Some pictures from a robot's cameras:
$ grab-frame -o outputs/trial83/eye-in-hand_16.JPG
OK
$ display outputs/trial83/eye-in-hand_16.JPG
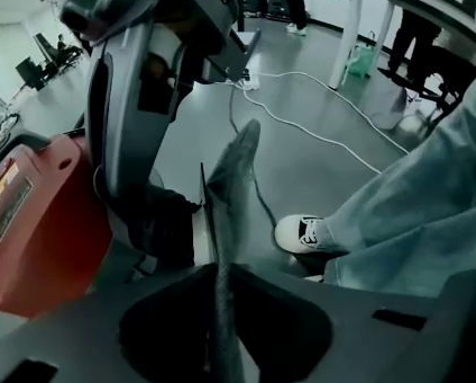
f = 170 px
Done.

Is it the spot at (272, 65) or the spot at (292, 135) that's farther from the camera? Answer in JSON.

{"result": "spot at (272, 65)"}

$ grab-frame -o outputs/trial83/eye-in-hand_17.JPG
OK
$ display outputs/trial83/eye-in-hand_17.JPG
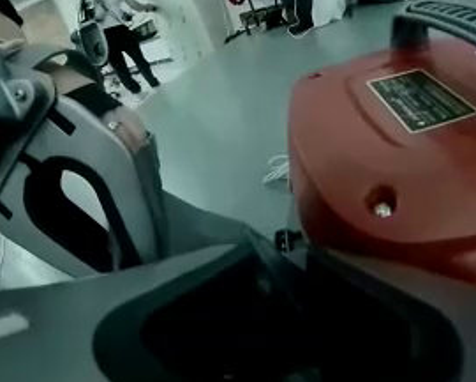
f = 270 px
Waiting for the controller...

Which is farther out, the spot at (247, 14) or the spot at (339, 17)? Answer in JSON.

{"result": "spot at (247, 14)"}

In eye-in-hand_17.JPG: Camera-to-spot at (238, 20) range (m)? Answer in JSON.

{"result_m": 2.562}

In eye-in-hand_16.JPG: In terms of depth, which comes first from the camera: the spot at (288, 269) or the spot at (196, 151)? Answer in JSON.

{"result": "spot at (288, 269)"}

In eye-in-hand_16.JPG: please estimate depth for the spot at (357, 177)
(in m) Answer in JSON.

{"result_m": 0.634}

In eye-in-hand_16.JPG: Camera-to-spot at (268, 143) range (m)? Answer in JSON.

{"result_m": 0.705}

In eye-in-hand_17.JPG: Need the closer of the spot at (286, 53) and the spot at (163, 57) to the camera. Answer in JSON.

{"result": "spot at (286, 53)"}

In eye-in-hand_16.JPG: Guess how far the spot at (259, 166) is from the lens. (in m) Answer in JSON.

{"result_m": 0.652}

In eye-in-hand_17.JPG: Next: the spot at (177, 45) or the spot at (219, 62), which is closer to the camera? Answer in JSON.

{"result": "spot at (219, 62)"}

